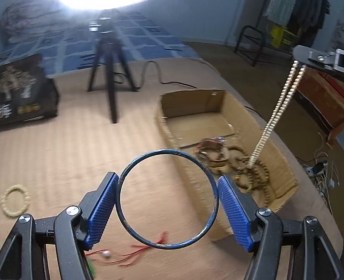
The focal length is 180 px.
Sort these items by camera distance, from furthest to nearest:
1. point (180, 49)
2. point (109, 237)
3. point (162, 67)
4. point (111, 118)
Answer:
point (180, 49) → point (162, 67) → point (111, 118) → point (109, 237)

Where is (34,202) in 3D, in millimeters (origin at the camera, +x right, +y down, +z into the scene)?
(-215, 103, 201)

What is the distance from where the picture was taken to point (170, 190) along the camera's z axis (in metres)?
0.268

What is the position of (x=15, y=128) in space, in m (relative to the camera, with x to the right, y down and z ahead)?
(-0.342, -0.019, 0.272)

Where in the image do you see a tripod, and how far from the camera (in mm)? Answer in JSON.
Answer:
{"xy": [109, 87], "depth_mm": 315}

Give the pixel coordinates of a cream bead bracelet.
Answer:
[15,200]

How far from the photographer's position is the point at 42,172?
0.777 feet

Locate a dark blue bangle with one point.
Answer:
(166, 246)

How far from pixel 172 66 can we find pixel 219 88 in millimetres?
168

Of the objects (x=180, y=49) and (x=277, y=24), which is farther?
(x=277, y=24)

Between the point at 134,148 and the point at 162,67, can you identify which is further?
the point at 162,67

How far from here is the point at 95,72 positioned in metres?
0.354

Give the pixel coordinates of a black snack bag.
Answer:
(12, 96)

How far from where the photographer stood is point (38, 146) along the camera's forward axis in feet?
0.869

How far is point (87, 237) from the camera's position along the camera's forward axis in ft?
0.209

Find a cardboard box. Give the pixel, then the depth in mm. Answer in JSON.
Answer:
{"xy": [195, 101], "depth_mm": 363}

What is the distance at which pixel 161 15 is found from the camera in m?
1.367

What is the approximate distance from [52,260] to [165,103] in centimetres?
33.2

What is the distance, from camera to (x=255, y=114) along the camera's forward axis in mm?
449

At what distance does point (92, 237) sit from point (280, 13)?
2230 mm

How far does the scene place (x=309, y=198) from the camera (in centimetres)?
29.4

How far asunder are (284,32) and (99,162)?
2.281 meters

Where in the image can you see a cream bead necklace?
(277,113)
